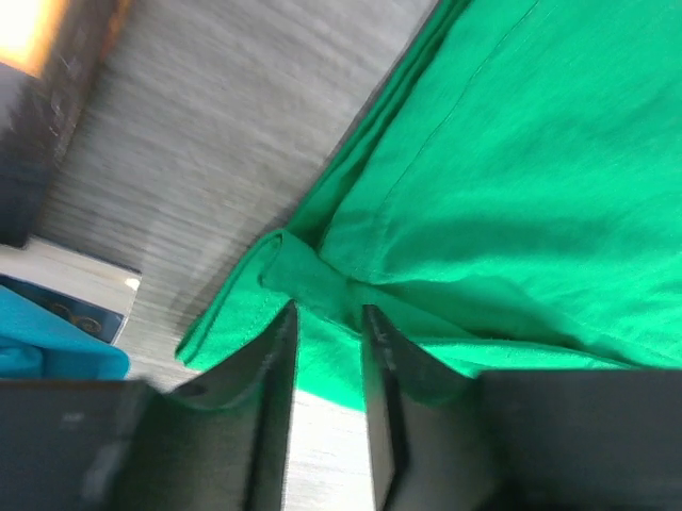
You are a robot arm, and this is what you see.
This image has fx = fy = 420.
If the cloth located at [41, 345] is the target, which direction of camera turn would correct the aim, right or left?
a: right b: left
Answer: b
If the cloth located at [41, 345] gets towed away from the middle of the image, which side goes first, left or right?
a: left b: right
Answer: a
